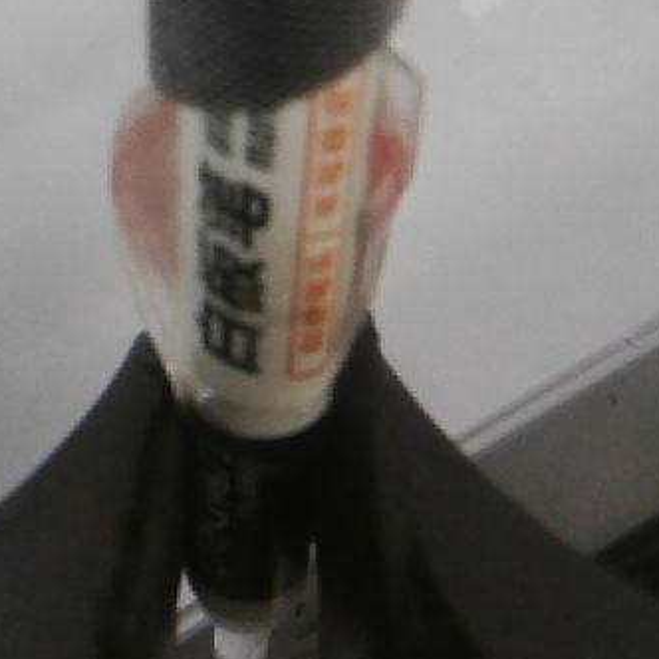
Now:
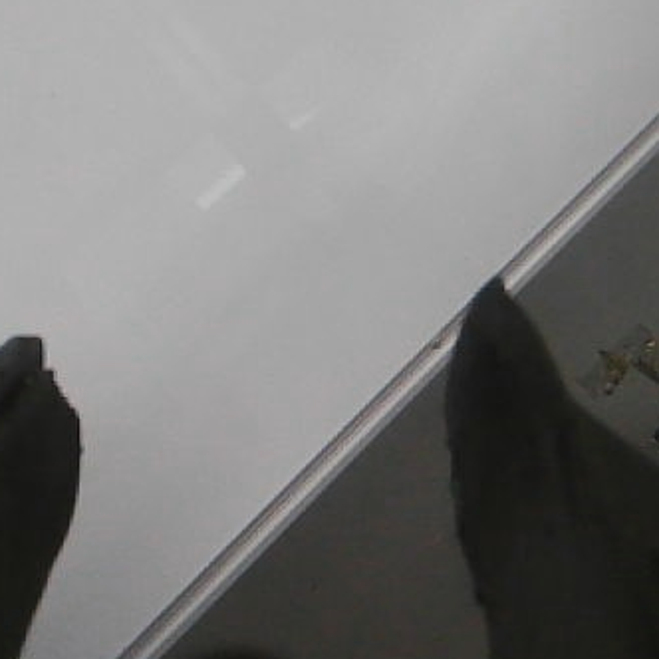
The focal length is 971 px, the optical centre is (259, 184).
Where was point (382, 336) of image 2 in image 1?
[585, 328]
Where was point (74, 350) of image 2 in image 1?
hidden
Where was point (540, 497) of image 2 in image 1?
on the gripper
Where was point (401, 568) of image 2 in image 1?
hidden
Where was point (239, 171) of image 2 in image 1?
[496, 131]
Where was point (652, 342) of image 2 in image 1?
out of view
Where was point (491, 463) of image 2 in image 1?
on the gripper
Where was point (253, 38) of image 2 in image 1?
out of view
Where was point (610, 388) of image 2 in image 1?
out of view
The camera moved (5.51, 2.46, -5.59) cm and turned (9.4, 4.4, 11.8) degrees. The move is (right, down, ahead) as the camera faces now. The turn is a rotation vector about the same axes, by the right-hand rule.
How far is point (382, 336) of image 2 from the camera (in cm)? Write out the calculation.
Match in image 1: (585, 328)
Lens distortion: small
With the camera's turn undone = (585, 328) rotated by (-9.4, -4.4, -11.8) degrees = (552, 426)
Disparity in x = 552 - 382 = 170 px
Pixels from centre = 552 - 259 = 293 px
Depth = (focal length * move right - pixels from centre * move ahead) / disparity = (971 * 5.51 - 293 * (-5.59)) / 170 = (5350.21 - (-1637.87)) / 170 = 6988.08 / 170 = 41.1 cm
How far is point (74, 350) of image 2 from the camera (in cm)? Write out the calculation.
Match in image 1: hidden, so can't triangulate
Estimated depth ≈ 33.8 cm
